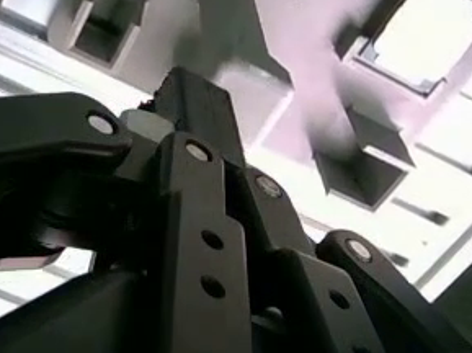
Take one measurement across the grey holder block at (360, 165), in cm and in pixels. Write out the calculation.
Physical size ≈ 4.7 cm
Endpoints: (340, 195), (388, 127)
Size in the image = √((388 - 340)² + (195 - 127)²) = 83 px
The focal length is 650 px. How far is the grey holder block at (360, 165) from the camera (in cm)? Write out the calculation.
Depth = focal length · physical size / size in the image = 650 · 4.7 / 83 = 36.8 cm
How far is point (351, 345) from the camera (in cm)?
8.7
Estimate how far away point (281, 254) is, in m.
0.11
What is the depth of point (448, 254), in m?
0.43
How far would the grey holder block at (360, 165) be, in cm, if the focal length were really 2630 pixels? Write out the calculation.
Depth = focal length · physical size / size in the image = 2630 · 4.7 / 83 = 148.9 cm
